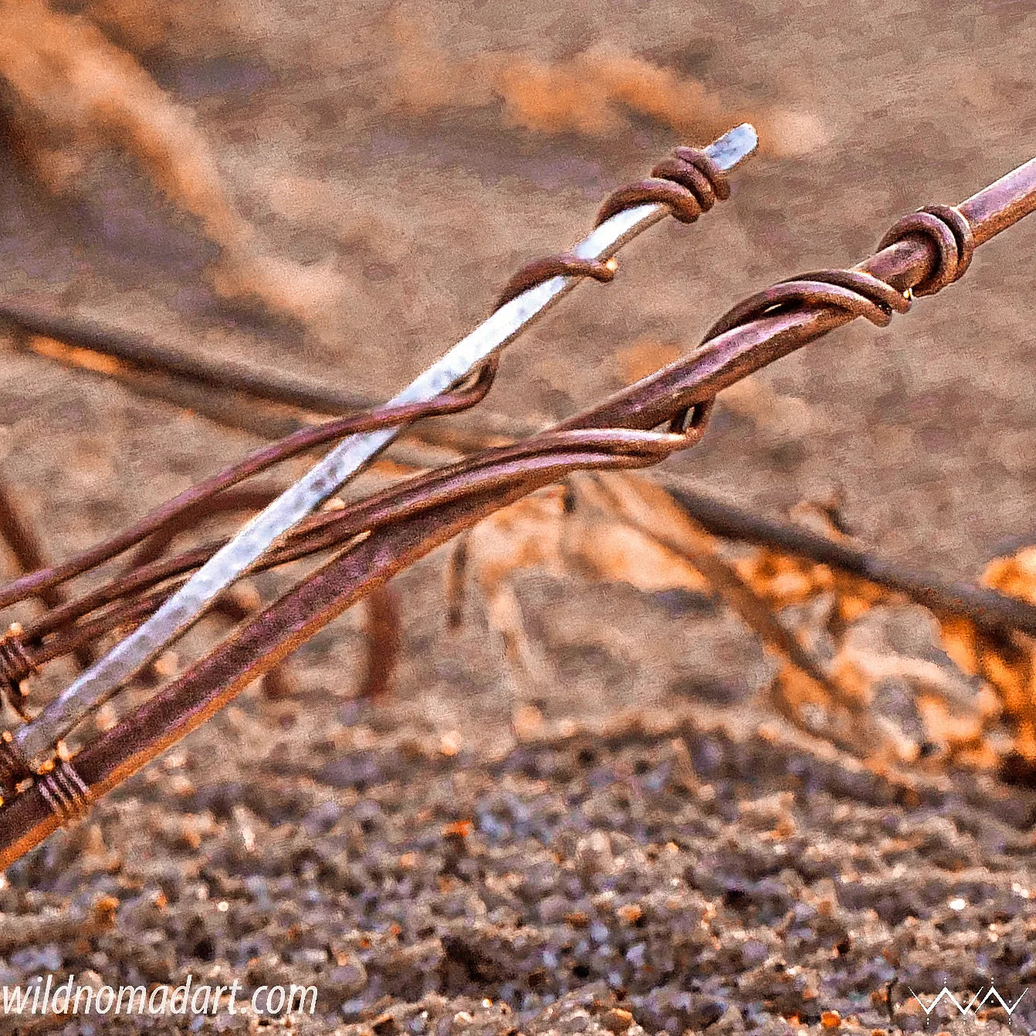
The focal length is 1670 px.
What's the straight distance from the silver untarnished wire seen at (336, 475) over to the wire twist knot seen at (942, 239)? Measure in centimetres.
3.4 centimetres.

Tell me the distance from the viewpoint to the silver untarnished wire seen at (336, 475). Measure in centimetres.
9.0 centimetres.

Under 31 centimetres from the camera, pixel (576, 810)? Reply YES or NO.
YES.

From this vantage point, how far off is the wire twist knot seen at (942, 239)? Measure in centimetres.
8.6 centimetres.

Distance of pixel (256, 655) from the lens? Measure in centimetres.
8.5 centimetres.

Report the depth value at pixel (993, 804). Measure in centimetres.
13.2 centimetres.

